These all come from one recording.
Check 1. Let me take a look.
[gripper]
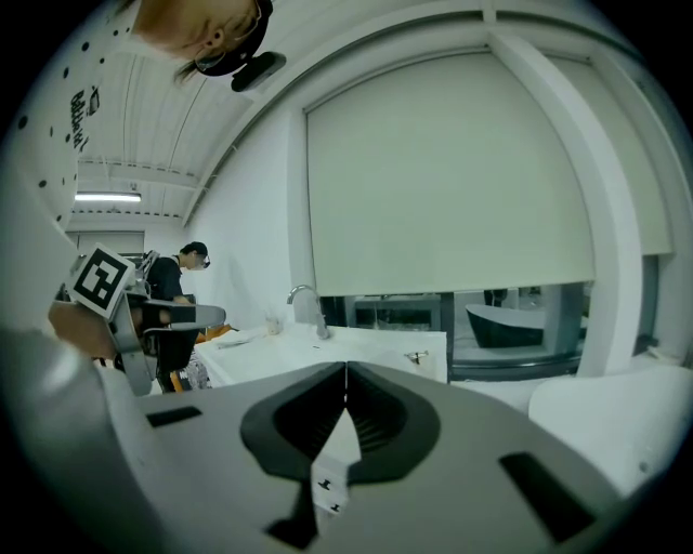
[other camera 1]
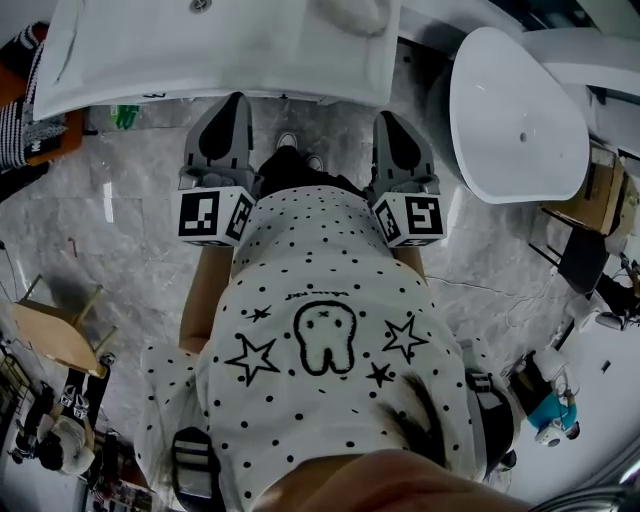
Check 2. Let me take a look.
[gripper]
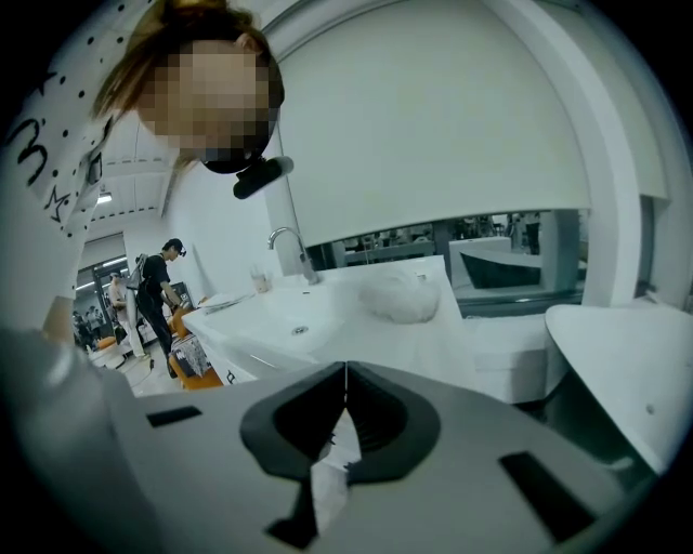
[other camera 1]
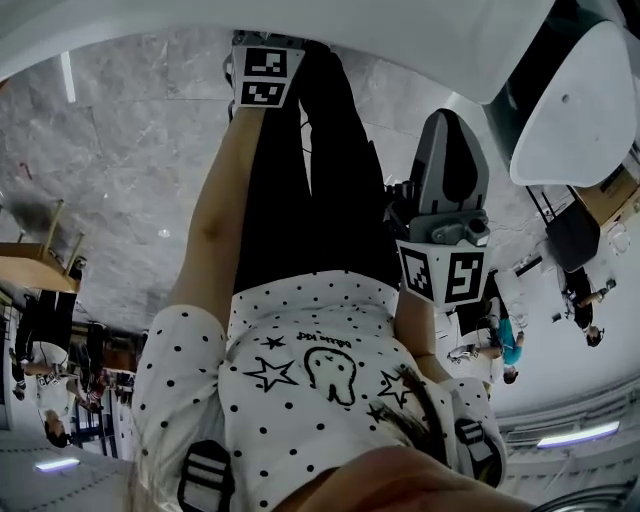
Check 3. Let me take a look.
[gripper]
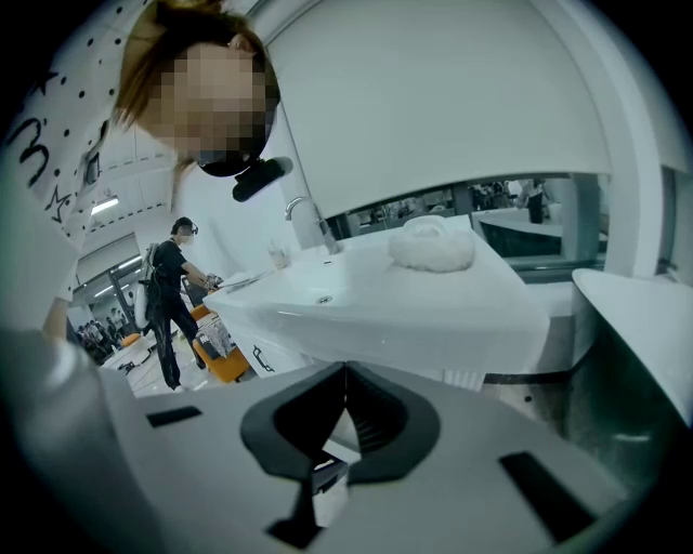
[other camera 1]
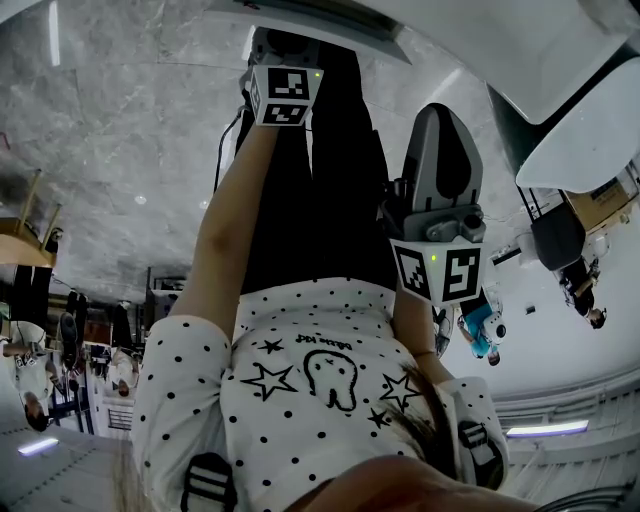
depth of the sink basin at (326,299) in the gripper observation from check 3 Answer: 0.615 m
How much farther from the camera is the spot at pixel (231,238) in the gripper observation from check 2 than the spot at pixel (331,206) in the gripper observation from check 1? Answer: 0.168 m
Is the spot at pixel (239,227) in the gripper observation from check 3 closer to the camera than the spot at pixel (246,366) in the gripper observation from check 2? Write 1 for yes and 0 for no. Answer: 0
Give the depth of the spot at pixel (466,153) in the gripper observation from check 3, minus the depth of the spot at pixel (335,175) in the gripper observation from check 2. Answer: -0.296 m
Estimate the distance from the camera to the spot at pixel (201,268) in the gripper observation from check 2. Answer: 1.579 m
